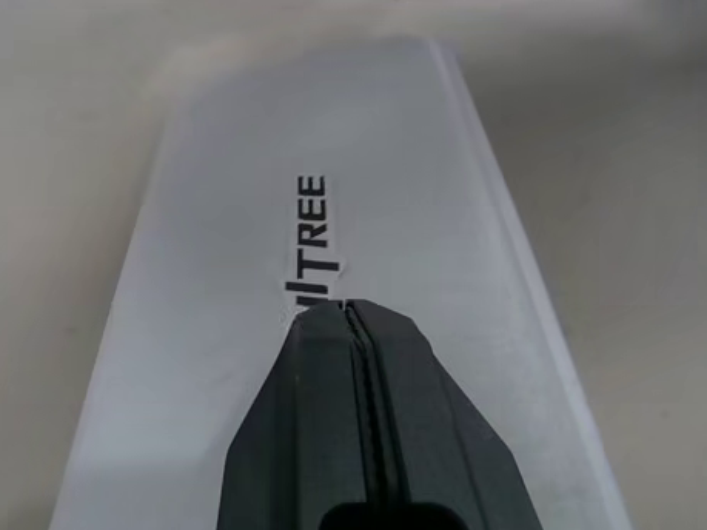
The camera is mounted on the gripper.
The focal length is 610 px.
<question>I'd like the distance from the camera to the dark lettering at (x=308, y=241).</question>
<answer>12.3 centimetres</answer>
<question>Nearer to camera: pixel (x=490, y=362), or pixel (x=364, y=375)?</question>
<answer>pixel (x=364, y=375)</answer>
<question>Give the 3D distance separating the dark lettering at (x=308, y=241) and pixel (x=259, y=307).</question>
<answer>1.9 centimetres</answer>
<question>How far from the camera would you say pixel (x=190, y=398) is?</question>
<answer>10.0 centimetres</answer>
